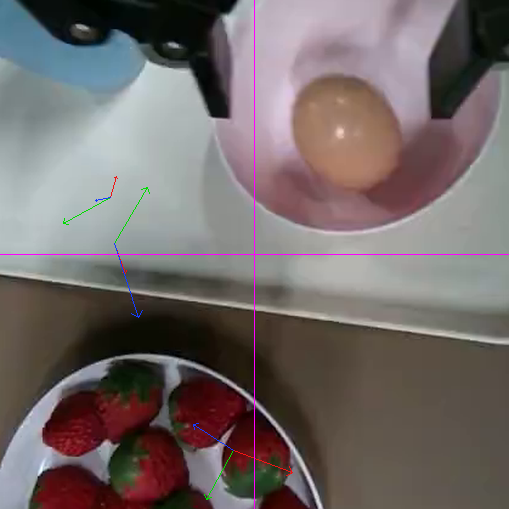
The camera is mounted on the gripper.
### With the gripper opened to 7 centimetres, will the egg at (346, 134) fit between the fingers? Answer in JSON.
{"result": true}

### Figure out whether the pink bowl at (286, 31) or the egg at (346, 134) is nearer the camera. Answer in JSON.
{"result": "egg"}

